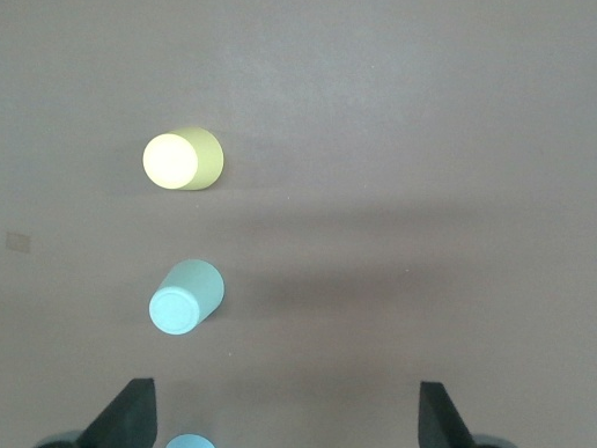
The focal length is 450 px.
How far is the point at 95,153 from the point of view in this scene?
0.556 metres

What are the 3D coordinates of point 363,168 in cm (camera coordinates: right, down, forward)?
(7.9, -6.7, 53.8)

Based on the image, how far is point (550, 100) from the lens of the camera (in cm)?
51.0

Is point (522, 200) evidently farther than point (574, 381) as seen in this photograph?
No

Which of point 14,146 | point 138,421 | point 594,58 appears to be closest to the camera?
point 138,421

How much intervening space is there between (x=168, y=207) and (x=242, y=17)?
0.241 m

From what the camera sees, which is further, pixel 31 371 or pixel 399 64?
pixel 31 371

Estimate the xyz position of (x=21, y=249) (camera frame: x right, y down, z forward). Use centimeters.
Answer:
(-35.2, 3.3, 58.4)

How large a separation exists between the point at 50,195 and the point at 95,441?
0.527 metres

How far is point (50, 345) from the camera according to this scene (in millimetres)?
606

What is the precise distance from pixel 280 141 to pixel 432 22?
0.221 metres

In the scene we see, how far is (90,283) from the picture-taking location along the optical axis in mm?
587

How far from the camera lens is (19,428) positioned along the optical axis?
630 millimetres

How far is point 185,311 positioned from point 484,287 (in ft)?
1.193

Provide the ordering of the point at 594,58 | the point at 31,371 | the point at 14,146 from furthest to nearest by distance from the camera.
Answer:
1. the point at 31,371
2. the point at 14,146
3. the point at 594,58

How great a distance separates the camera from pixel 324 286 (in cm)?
56.7

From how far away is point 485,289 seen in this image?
21.84 inches

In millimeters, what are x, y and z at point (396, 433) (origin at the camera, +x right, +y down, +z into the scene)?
(133, 286, 598)

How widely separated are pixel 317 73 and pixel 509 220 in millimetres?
293

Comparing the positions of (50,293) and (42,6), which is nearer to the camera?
(42,6)

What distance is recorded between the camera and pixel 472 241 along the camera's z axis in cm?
54.5

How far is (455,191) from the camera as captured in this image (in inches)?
21.10

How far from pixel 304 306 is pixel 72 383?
13.17 inches
